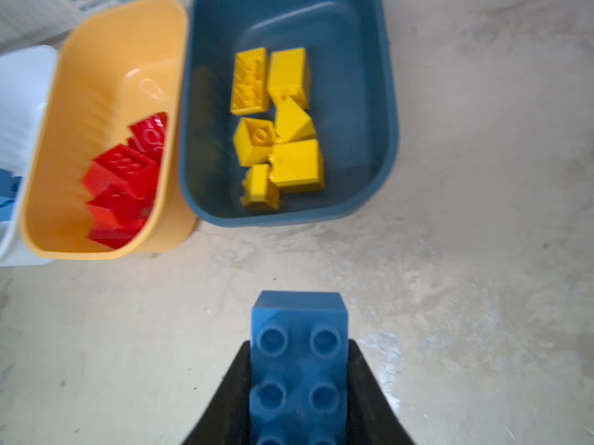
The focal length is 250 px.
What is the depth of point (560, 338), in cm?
16.7
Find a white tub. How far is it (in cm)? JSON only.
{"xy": [20, 101], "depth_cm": 34.9}
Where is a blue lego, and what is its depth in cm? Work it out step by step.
Position in the image: (299, 322)
Edge pixels: (252, 367), (347, 369)
Size in the image = √((347 − 252)² + (369 − 367)²) = 95 px
True size ≈ 3.0 cm
Distance = focal length × true size / size in the image = 250 × 3.0 / 95 = 7.9 cm
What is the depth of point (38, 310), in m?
0.30
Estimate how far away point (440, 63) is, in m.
0.23
